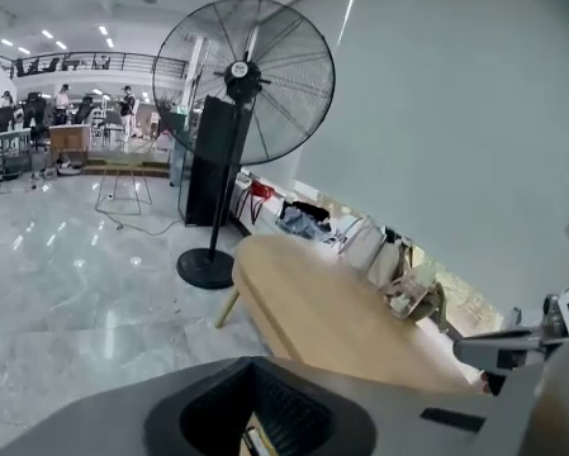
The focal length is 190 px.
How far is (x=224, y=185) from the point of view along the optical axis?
0.959 meters

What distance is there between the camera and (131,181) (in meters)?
2.146

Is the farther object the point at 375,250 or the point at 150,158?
the point at 150,158

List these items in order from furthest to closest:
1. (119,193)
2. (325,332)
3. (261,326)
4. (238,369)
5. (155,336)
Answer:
(119,193) → (155,336) → (261,326) → (325,332) → (238,369)

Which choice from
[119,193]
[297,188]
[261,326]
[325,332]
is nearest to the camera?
[325,332]

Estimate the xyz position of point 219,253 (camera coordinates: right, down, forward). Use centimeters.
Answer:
(-44.0, 17.2, 124.7)

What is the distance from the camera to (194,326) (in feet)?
2.381

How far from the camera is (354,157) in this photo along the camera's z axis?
1.080 metres

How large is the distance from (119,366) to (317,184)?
4.656ft

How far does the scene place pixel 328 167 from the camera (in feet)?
3.987

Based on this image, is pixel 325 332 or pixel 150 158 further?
pixel 150 158

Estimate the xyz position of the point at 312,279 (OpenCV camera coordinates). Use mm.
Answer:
(93, 163, 604)

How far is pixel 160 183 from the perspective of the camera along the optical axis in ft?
7.947

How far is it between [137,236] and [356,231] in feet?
4.730

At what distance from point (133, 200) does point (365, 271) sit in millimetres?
2153

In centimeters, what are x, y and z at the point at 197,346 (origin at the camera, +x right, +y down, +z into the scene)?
(-35.6, 49.2, 64.2)

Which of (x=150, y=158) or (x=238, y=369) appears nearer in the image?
(x=238, y=369)

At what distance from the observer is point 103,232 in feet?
3.432

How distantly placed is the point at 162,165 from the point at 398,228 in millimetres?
3359

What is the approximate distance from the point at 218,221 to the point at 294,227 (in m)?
0.431

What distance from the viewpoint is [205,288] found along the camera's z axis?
96.7cm

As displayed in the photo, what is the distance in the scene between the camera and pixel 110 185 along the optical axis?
6.060 feet

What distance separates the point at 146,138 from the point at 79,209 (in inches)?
105.68
